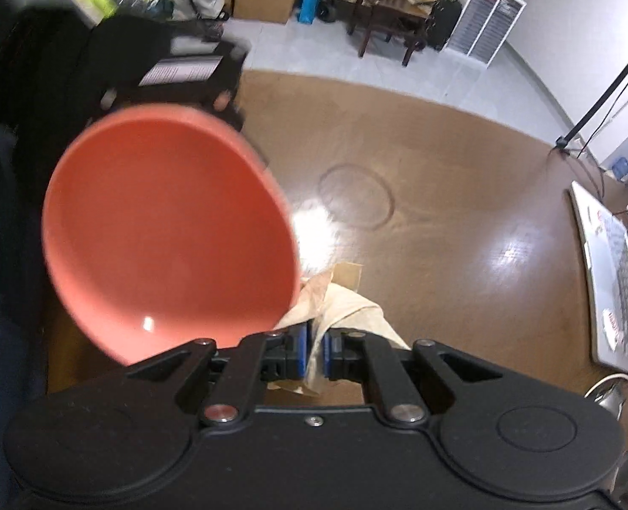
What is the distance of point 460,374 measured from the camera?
76mm

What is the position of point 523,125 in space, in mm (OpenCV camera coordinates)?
(1718, -1050, 2010)

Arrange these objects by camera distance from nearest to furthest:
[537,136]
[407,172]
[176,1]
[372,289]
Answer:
[372,289], [407,172], [176,1], [537,136]

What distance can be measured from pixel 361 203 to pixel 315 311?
220 millimetres

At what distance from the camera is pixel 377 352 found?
0.088 m

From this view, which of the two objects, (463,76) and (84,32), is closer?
(84,32)

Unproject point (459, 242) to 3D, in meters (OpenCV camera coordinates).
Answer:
(0.162, -0.013, 0.329)

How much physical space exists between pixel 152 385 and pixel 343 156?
330 millimetres

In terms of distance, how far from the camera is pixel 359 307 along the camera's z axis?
12.6 centimetres

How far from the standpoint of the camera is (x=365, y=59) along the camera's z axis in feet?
6.280

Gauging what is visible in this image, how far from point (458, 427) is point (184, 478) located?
0.048 metres

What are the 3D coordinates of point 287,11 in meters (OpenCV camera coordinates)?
(-0.200, -1.826, 1.856)

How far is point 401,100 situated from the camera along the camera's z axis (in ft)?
1.417

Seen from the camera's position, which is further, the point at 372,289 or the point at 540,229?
the point at 540,229

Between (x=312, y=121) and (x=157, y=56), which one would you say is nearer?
(x=157, y=56)

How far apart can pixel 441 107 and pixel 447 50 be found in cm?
270.0

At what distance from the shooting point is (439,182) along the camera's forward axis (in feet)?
1.195

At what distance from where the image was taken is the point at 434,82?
1.960 metres

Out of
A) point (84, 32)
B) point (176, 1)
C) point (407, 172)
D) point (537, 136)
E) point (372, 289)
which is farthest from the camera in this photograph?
point (537, 136)

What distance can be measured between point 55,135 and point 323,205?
0.814ft

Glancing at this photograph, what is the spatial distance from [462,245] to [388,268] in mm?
103

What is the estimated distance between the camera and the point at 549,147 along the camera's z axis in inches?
19.70

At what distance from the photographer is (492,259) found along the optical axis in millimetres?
330
